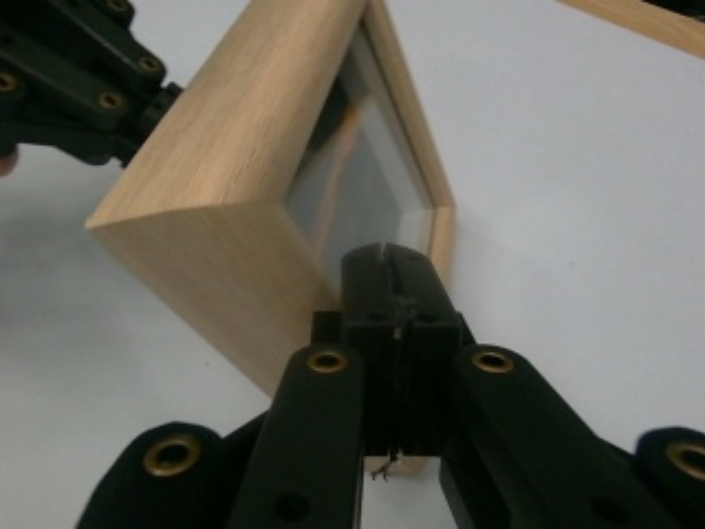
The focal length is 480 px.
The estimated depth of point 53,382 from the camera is 18.1 cm.
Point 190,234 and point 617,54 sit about 34.1 cm from each other.
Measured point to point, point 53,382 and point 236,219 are 14.3 cm apart.
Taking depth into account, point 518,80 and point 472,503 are 29.4 cm apart.
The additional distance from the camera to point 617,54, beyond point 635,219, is 9.3 cm.
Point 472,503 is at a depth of 6.9 cm.
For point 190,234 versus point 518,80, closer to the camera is point 190,234.
